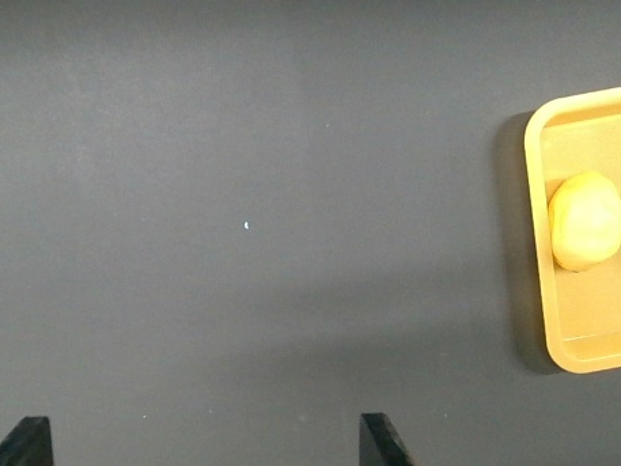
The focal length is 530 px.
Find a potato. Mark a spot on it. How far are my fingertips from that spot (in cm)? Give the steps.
Where the fingertips would meet: at (207, 449), depth ≈ 16.4 cm
Potato: at (586, 222), depth ≈ 45.7 cm
Ahead = object depth − fingertip depth = 45.7 − 16.4 = 29.3 cm
Right of the fingertips ≈ 31.3 cm
Down from the fingertips ≈ -8.7 cm
Total distance = √(ahead² + right² + down²) = √(29.3² + 31.3² + (-8.7)²) = 43.7 cm
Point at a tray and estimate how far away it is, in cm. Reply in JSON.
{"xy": [563, 326], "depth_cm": 52.0}
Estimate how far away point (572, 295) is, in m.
0.515
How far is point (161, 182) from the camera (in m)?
0.505
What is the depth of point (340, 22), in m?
0.490
